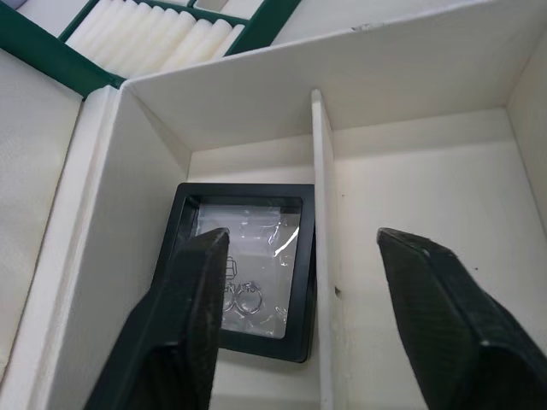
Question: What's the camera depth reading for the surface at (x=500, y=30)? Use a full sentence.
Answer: The surface at (x=500, y=30) is at a depth of 0.112 metres.

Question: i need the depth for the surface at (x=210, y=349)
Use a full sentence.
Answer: The depth at the surface at (x=210, y=349) is 0.069 metres.

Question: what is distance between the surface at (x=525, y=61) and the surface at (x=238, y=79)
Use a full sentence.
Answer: The surface at (x=525, y=61) and the surface at (x=238, y=79) are 0.109 metres apart.

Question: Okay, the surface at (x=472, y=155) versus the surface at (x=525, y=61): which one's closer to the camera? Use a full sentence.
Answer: The nearer to the camera, of the surface at (x=472, y=155) and the surface at (x=525, y=61), is the surface at (x=525, y=61).

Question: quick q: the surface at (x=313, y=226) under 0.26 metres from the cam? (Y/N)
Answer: Y

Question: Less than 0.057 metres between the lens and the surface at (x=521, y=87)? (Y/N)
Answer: N

